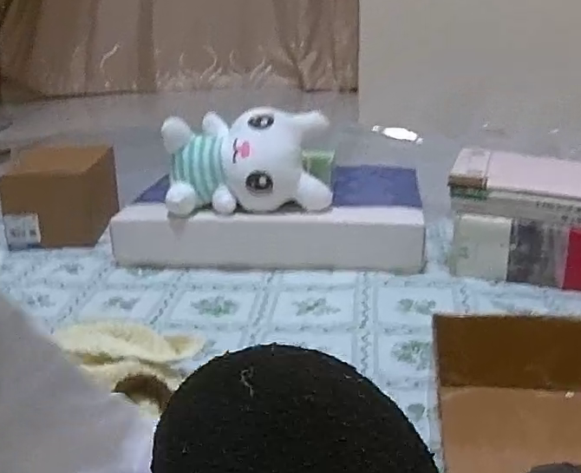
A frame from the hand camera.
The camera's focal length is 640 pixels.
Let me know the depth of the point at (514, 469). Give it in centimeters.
Around 39cm.

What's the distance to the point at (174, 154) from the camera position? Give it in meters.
That's 0.73m.

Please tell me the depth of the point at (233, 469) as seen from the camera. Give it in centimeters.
Its depth is about 12cm.

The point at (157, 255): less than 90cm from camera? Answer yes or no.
yes

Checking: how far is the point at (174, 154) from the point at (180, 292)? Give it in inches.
They're about 7in apart.

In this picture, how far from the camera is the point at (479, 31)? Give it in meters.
About 1.44m from the camera.

